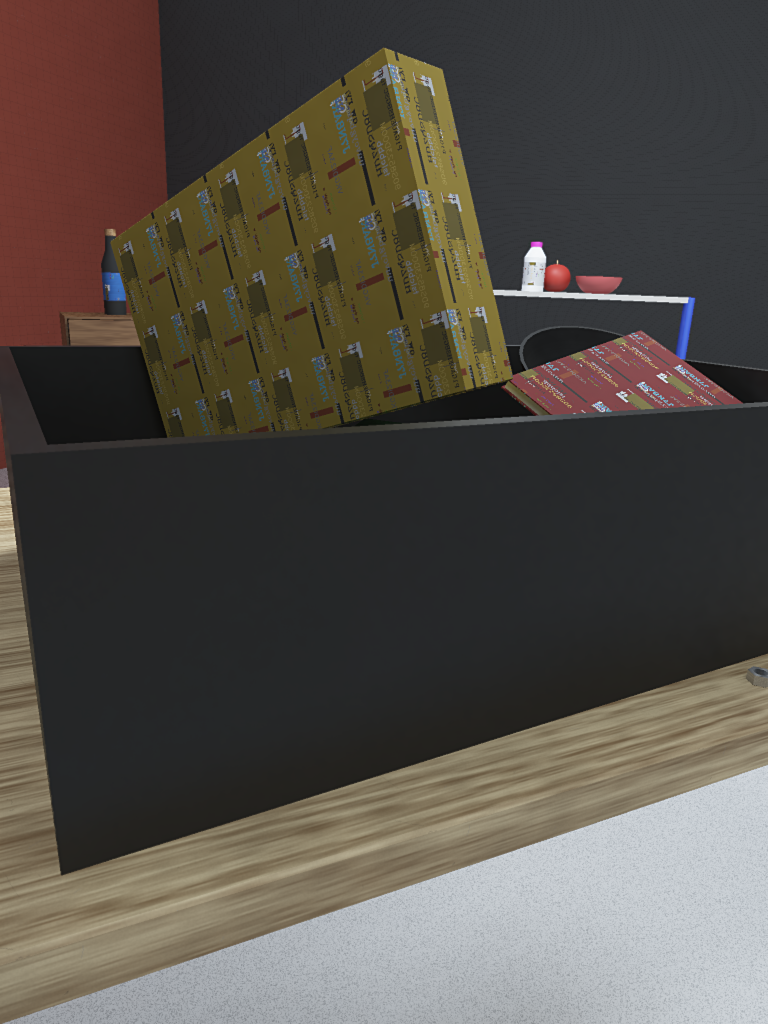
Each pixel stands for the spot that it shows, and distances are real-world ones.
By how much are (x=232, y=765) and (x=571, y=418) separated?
0.22 metres

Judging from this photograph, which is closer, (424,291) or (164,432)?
(424,291)

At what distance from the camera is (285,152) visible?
443mm

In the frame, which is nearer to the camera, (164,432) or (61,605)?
(61,605)

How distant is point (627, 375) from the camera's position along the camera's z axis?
0.58 metres

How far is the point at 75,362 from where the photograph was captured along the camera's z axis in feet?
1.93

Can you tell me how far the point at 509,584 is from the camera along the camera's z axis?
0.35 meters

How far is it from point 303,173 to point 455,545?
26.1cm

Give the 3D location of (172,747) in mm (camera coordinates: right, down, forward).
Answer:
(-86, 95, 290)

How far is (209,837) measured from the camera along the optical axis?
0.31 meters

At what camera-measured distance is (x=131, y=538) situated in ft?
0.85

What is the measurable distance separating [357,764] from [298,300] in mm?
291

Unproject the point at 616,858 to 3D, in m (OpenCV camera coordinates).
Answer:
(0.387, 0.577, 1.194)

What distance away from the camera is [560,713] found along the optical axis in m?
0.40

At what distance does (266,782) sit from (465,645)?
0.11 metres

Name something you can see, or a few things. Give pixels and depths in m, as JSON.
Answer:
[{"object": "box", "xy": [320, 268], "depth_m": 0.450}]

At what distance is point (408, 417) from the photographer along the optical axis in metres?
0.75

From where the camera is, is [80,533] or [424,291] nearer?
[80,533]
